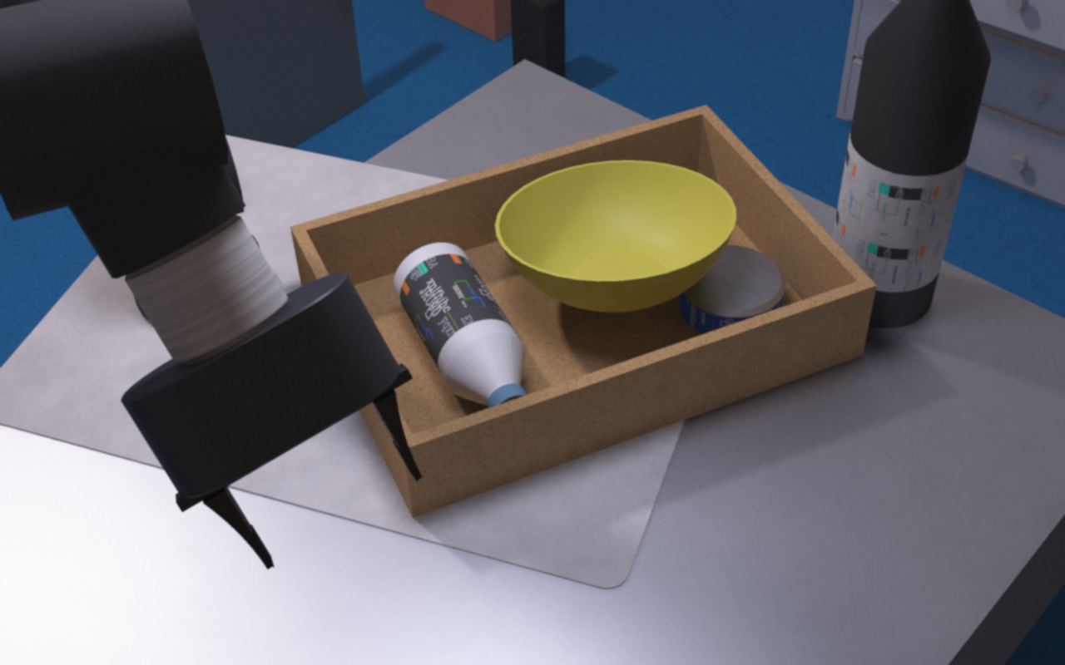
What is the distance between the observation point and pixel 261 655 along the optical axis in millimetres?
916

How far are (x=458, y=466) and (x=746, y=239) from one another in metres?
0.367

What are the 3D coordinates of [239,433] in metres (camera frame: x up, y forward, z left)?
(-0.042, 0.583, 0.123)

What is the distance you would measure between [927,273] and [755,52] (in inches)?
72.70

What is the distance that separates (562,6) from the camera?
8.557ft

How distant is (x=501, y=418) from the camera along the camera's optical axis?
0.962 metres

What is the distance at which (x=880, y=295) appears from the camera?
109.8 centimetres

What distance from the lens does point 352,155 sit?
263.5cm

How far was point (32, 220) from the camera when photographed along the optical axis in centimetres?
251.7

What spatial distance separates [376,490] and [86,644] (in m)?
0.223

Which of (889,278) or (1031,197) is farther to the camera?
(1031,197)

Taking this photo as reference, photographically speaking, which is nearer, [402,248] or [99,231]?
[99,231]

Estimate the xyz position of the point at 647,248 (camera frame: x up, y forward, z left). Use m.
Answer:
(0.069, 1.151, -0.096)

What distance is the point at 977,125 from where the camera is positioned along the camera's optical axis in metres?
2.478

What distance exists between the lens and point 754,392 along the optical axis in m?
1.069

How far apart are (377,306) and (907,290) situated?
1.401 ft

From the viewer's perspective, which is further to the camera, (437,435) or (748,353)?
(748,353)

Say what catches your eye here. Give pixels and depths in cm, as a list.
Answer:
- bottle (461, 324): 103.8 cm
